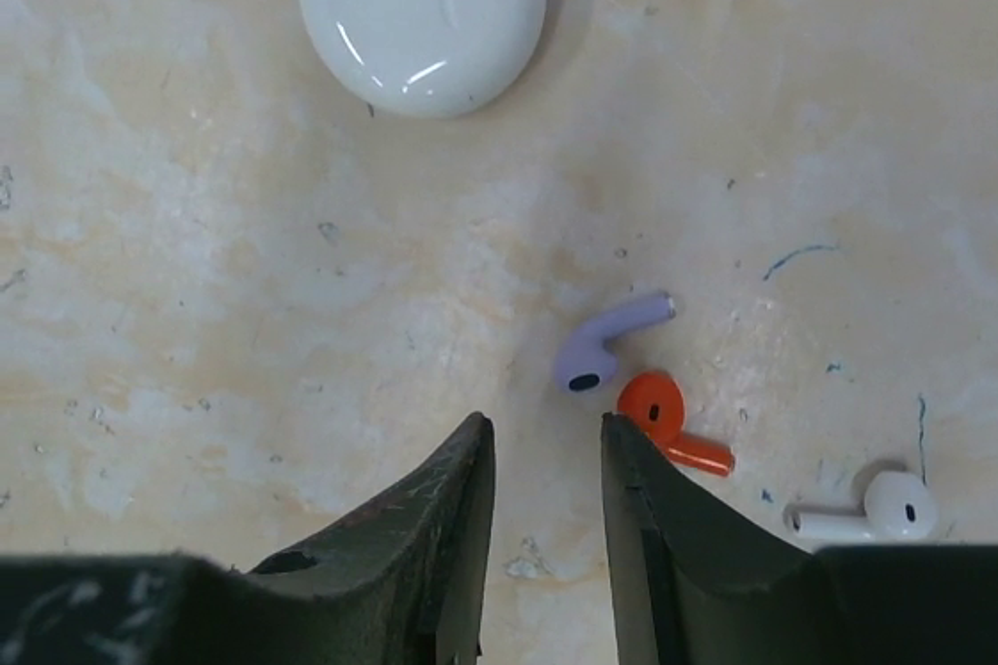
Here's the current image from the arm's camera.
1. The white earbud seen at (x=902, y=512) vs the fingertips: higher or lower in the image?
lower
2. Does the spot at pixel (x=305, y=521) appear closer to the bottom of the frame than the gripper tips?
yes
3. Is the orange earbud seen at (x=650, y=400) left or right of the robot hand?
right
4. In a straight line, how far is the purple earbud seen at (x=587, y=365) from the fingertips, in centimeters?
2.0
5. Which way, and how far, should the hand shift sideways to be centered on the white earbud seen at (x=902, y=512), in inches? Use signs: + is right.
+3.2
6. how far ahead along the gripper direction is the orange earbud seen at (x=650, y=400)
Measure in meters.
0.009
